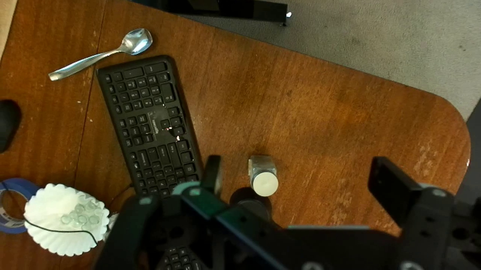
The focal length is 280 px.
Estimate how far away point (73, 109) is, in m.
0.522
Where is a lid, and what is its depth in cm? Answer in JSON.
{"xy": [265, 184], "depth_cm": 45.0}
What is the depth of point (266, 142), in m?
0.545
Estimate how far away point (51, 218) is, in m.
0.514
